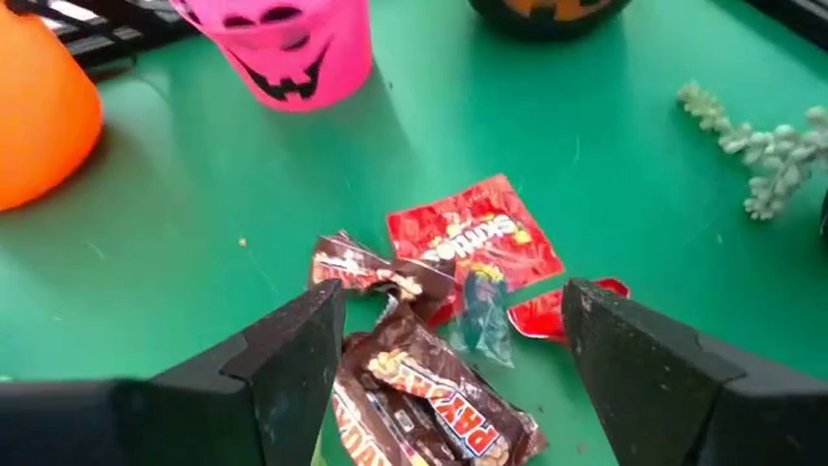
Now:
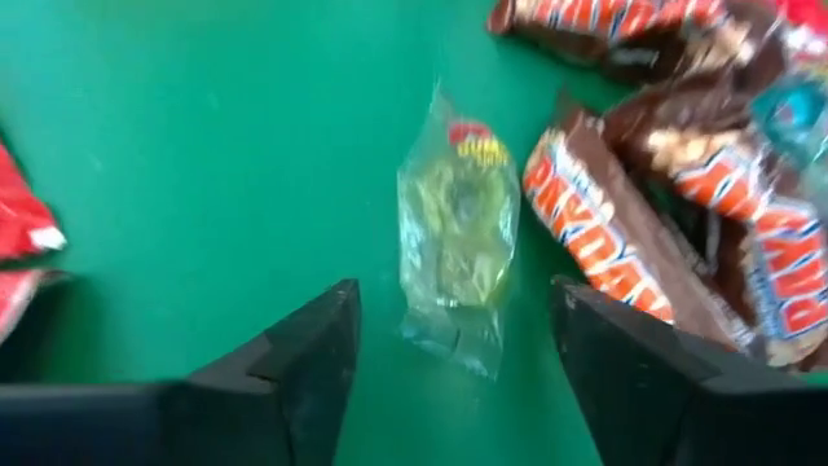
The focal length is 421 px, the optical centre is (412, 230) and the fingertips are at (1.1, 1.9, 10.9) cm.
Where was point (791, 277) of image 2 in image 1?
[459, 422]
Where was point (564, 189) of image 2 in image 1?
[337, 405]
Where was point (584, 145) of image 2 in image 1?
[342, 377]
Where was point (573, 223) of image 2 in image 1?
[342, 427]
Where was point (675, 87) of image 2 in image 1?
[381, 325]
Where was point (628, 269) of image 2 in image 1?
[370, 449]
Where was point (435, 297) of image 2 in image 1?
out of view
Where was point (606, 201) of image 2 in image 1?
[356, 408]
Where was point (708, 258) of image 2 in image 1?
[424, 421]
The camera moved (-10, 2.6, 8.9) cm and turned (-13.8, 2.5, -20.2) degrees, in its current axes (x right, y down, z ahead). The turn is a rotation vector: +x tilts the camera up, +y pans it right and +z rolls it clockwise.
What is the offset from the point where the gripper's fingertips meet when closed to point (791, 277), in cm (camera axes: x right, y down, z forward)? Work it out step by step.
Same point in image 1: (459, 422)
Lens distortion: small
Without the rotation = (459, 422) rotated by (13.8, -2.5, 20.2) degrees = (391, 312)
Shift in x = 391 - 791 = -400 px
Pixels from centre = 391 - 412 = -21 px
Depth = (focal length * move right - pixels from centre * move ahead) / shift = (421 * (-10) - (-21) * 8.9) / (-400) = (-4210 - (-186.9)) / (-400) = -4023.1 / (-400) = 10.1 cm
Right of the camera = (x - centre x) * depth / focal length = (791 - 412) * 10.1 / 421 = 9.1 cm
Down from the camera = (y - centre y) * depth / focal length = (277 - 230) * 10.1 / 421 = 1.1 cm
From the fingertips = (right, down, depth) - fingertips = (9.1, 1.1, 10.1) - (1.1, 1.9, 10.9) = (8.0, -0.8, -0.8) cm
Between the fingers? no
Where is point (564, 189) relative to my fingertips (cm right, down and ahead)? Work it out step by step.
Same point in image 1: (337, 405)
Lens distortion: small
Without the rotation = (337, 405) rotated by (13.8, -2.5, 20.2) degrees = (287, 261)
Shift in x = 287 - 564 = -277 px
Pixels from centre = 287 - 412 = -125 px
Depth = (focal length * move right - pixels from centre * move ahead) / shift = (421 * (-10) - (-125) * 8.9) / (-277) = (-4210 - (-1112.5)) / (-277) = -3097.5 / (-277) = 11.2 cm
Right of the camera = (x - centre x) * depth / focal length = (564 - 412) * 11.2 / 421 = 4.0 cm
Down from the camera = (y - centre y) * depth / focal length = (189 - 230) * 11.2 / 421 = -1.1 cm
From the fingertips = (right, down, depth) - fingertips = (4.0, -1.1, 11.2) - (1.1, 1.9, 10.9) = (2.9, -3.0, 0.3) cm
Between the fingers? no
